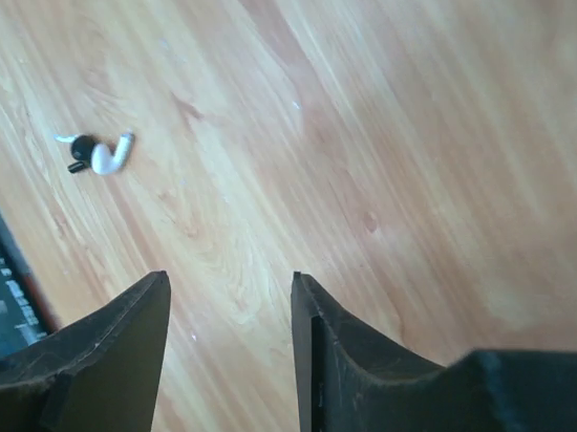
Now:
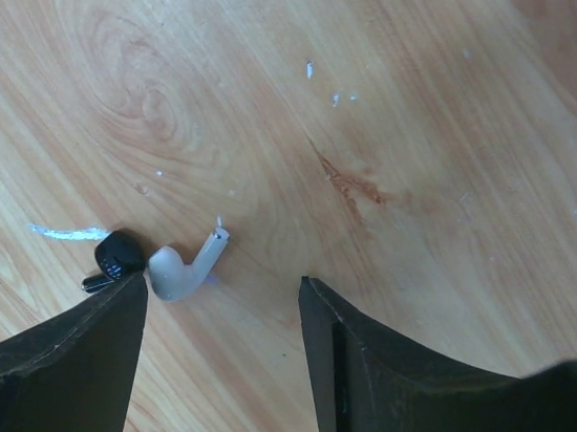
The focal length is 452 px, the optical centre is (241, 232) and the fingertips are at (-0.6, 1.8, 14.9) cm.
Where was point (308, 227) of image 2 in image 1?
[167, 134]
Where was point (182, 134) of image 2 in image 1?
[112, 80]
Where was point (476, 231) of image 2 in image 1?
[245, 137]
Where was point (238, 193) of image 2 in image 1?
[136, 113]
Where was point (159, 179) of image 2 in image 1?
[103, 105]
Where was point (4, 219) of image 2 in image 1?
[40, 130]
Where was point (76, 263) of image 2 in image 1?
[68, 156]
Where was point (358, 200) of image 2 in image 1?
[189, 118]
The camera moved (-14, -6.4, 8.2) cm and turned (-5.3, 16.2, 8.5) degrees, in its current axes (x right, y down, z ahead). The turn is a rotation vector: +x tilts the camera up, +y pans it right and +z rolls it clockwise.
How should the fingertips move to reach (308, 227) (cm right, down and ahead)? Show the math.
Same point in image 1: (167, 134)
Lens distortion: small
Without the rotation = (167, 134) rotated by (5.3, -16.2, -8.5) degrees = (2, 101)
Disparity in x = 2 - 308 = -306 px
Pixels from centre = 2 - 241 = -239 px
Depth = (focal length × move right - pixels from centre × move ahead) / disparity = (452 × (-14) - (-239) × 8.2) / (-306) = (-6328 - (-1959.8)) / (-306) = -4368.2 / (-306) = 14.3 cm
Right of the camera = (x - centre x) × depth / focal length = (308 - 241) × 14.3 / 452 = 2.1 cm
Down from the camera = (y - centre y) × depth / focal length = (227 - 232) × 14.3 / 452 = -0.2 cm
From the fingertips = (right, down, depth) - fingertips = (2.1, -0.2, 14.3) - (-0.6, 1.8, 14.9) = (2.7, -2.0, -0.6) cm
Between the fingers? maybe
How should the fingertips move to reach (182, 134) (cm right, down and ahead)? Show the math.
Same point in image 1: (112, 80)
Lens distortion: small
Without the rotation = (112, 80) rotated by (5.3, -16.2, -8.5) degrees = (-81, 41)
Disparity in x = -81 - 182 = -263 px
Pixels from centre = -81 - 241 = -322 px
Depth = (focal length × move right - pixels from centre × move ahead) / disparity = (452 × (-14) - (-322) × 8.2) / (-263) = (-6328 - (-2640.4)) / (-263) = -3687.6 / (-263) = 14.0 cm
Right of the camera = (x - centre x) × depth / focal length = (182 - 241) × 14.0 / 452 = -1.8 cm
Down from the camera = (y - centre y) × depth / focal length = (134 - 232) × 14.0 / 452 = -3.0 cm
From the fingertips = (right, down, depth) - fingertips = (-1.8, -3.0, 14.0) - (-0.6, 1.8, 14.9) = (-1.2, -4.8, -0.9) cm
Between the fingers? no
